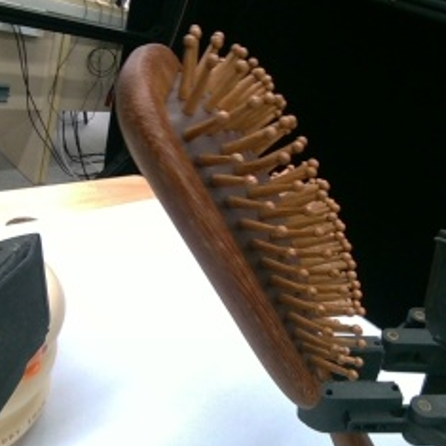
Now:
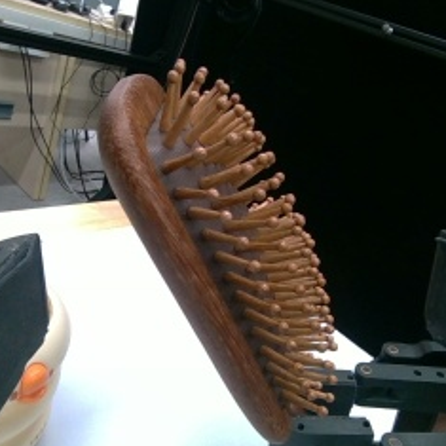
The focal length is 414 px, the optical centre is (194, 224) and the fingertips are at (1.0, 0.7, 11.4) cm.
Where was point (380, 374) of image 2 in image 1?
[407, 340]
